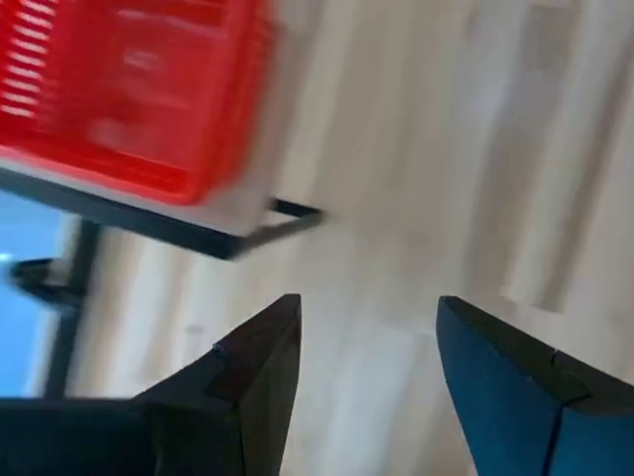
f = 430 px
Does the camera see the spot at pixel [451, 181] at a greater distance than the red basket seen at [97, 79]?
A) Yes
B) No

A)

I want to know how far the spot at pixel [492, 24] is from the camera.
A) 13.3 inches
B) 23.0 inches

A)

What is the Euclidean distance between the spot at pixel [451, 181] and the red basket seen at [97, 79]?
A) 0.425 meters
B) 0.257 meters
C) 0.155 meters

B)

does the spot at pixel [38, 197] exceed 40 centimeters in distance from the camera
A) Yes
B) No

B)

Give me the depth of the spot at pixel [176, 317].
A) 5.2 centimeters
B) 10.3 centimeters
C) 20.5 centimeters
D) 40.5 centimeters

D)

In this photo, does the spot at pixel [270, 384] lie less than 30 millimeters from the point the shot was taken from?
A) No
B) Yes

A)

